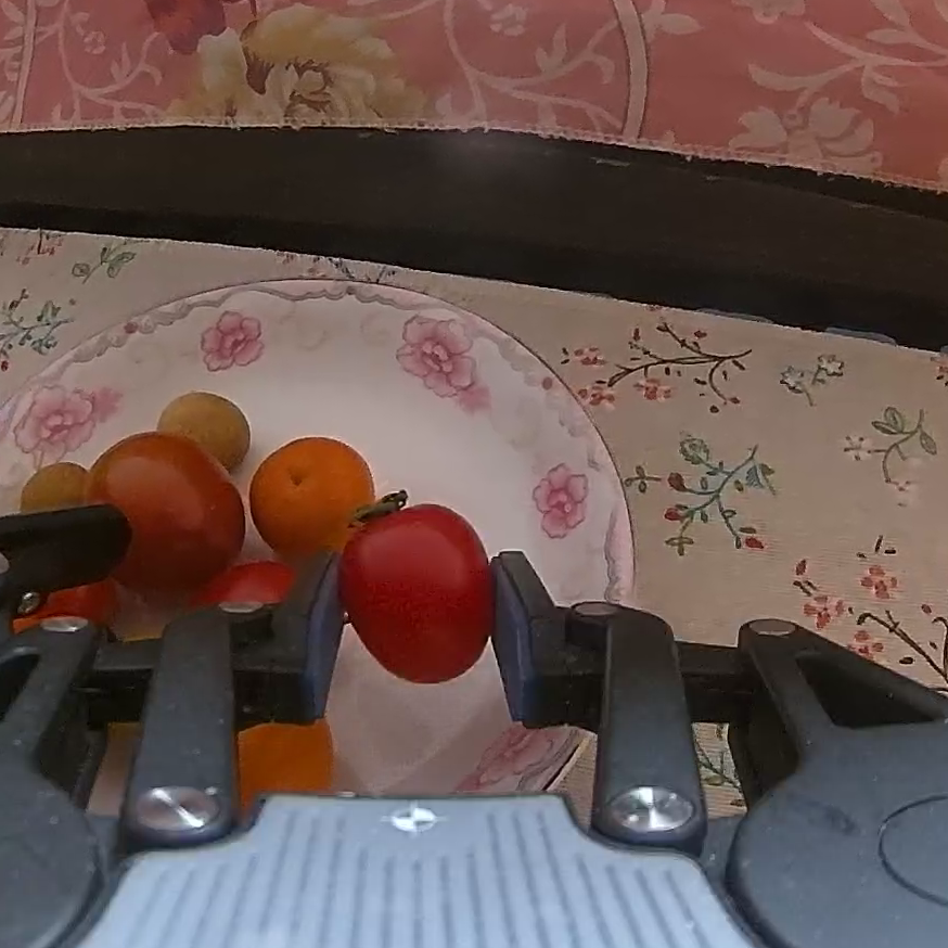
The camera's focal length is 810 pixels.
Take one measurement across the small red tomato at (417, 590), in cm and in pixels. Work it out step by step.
Actual size ≈ 3.2 cm
Opposite edges: (392, 512), (448, 681)
Apparent size = √((448 − 392)² + (681 − 512)²) = 178 px
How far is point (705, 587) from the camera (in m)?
0.20
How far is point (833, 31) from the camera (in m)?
0.20
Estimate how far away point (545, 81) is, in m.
0.24
